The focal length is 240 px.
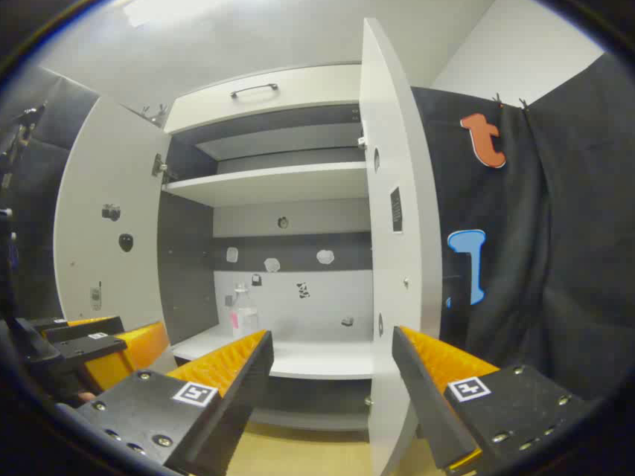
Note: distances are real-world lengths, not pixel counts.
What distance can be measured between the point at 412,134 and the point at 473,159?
743 millimetres

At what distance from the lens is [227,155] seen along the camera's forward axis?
26.88 inches

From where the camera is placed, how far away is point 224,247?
753mm

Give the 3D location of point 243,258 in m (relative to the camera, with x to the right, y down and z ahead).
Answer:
(-0.243, 0.076, 0.748)

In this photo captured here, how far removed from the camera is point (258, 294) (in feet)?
2.426

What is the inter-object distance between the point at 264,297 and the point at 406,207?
658 mm

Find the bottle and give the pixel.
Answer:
(242, 315)

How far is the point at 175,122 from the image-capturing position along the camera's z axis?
452 mm

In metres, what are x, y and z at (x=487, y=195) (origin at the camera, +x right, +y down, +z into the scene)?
(0.584, -0.163, 0.661)

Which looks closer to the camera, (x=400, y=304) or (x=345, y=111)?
(x=400, y=304)

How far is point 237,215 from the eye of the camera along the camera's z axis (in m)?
0.754

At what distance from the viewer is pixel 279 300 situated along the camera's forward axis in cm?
73.0

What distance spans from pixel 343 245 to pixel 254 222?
0.296 metres

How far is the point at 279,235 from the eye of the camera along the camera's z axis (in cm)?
73.7

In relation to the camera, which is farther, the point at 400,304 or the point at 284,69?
the point at 284,69

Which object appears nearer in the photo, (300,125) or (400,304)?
(400,304)

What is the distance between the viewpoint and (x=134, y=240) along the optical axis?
1.244 feet

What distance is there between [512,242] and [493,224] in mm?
115
